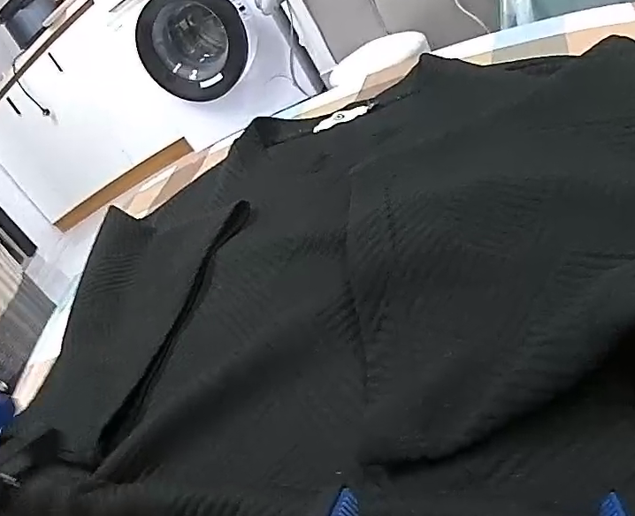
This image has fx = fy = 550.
measured depth of the surface at <218, 465> (centimeters):
25.3
the surface at <490, 101> distance from lens (centimeters):
35.9
range to the surface at <42, 170> (centimeters):
310.8
Distance (the surface at <630, 163>, the surface at <218, 465>) (centimeters):
26.0
the surface at <414, 254> camera range (centimeters):
27.7
the surface at <171, 328> distance from viewpoint (centimeters):
37.0
the surface at <328, 336> range from camera (centimeters):
27.4
distance from the surface at <328, 336> to the surface at <42, 170> (centimeters):
341.8
